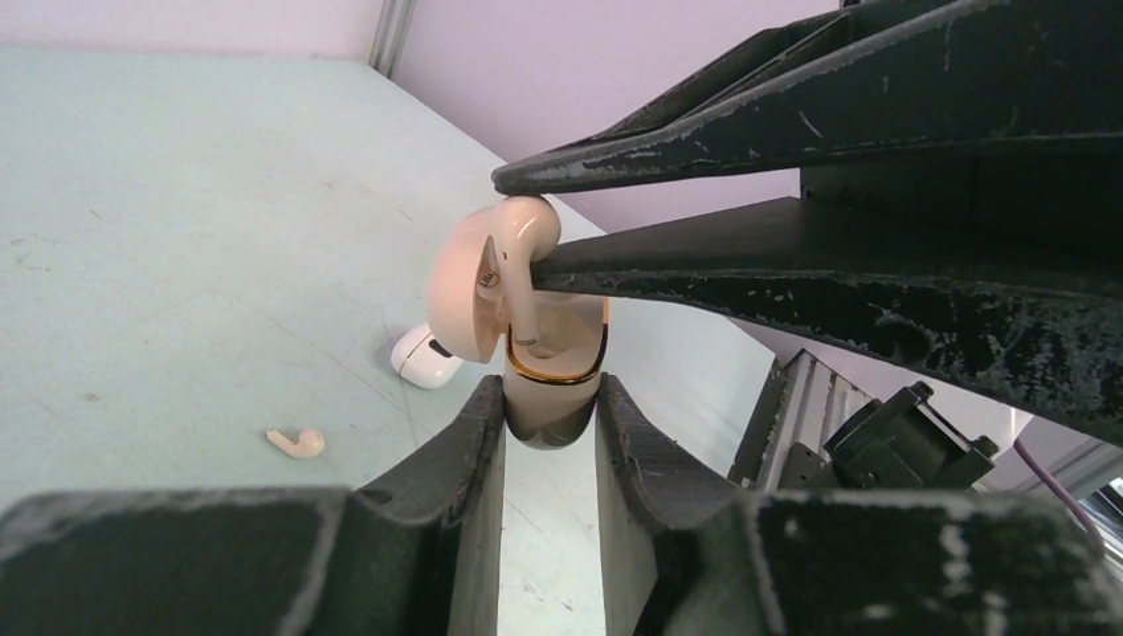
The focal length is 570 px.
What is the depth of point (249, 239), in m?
0.438
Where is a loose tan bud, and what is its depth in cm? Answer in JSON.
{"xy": [311, 444], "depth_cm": 32.0}
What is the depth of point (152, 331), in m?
0.340
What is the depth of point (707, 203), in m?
0.713
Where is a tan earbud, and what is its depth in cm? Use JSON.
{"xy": [523, 298], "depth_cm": 12.0}
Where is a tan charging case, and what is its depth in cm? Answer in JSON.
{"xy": [570, 338], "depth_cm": 12.5}
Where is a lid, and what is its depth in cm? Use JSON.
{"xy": [468, 284], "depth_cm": 11.5}
